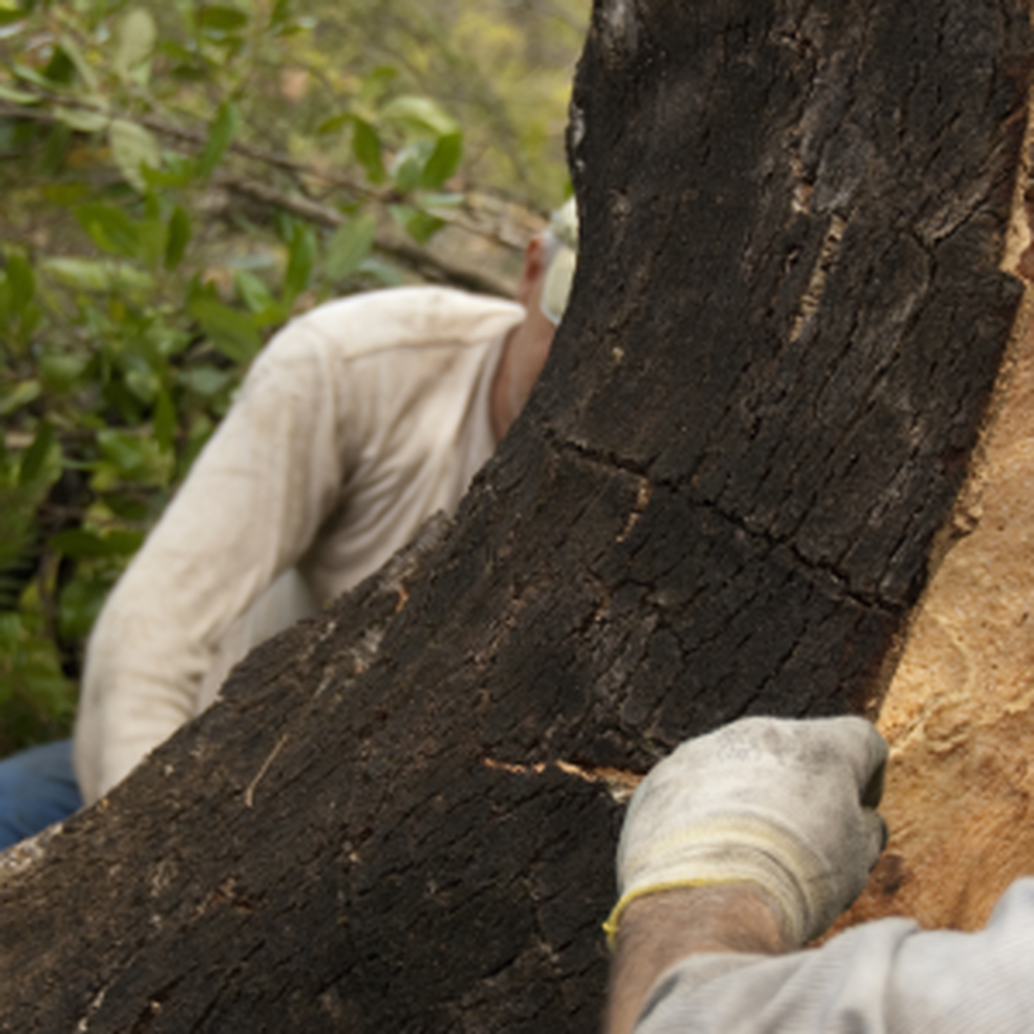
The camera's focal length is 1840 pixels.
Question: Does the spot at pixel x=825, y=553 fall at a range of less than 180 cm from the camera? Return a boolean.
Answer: True

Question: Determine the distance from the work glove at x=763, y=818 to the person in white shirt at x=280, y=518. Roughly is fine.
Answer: ~65 cm

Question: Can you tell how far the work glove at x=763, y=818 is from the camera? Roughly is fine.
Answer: 87 cm from the camera.

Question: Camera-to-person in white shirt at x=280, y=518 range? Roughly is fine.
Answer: Approximately 143 cm.

